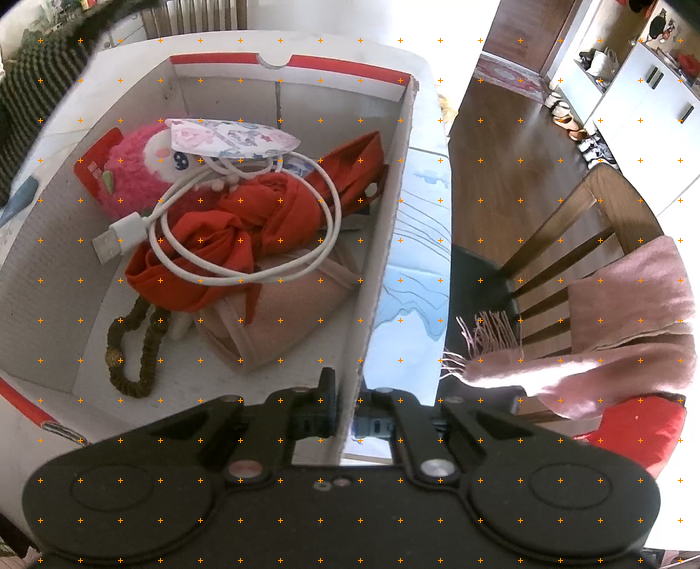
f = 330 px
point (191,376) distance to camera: 0.194 m
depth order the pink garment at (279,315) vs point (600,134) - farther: point (600,134)
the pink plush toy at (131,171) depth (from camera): 0.145 m
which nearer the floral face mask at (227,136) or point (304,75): the floral face mask at (227,136)
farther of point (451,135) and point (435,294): point (451,135)
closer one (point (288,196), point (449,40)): point (288,196)
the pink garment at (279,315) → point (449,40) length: 1.225 m
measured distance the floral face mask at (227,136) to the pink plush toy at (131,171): 0.059 m
